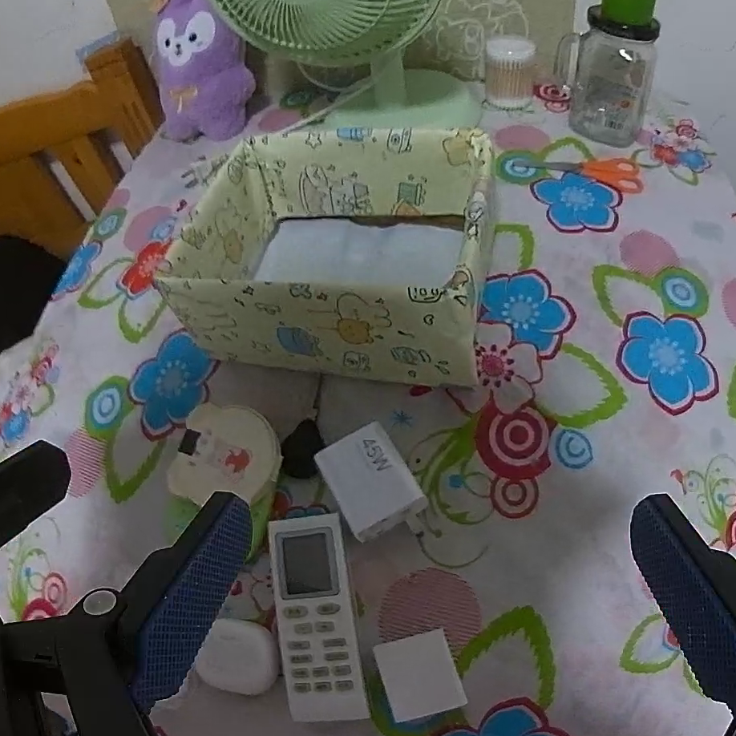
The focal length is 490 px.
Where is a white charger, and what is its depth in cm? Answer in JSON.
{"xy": [374, 487], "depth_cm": 27.1}
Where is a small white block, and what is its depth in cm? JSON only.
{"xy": [418, 673], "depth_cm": 21.8}
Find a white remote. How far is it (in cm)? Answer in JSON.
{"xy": [307, 549], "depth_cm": 25.9}
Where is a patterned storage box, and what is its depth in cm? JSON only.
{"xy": [414, 336], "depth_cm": 27.0}
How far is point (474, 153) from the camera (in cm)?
32.6
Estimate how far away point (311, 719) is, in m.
0.21
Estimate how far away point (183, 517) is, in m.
0.28
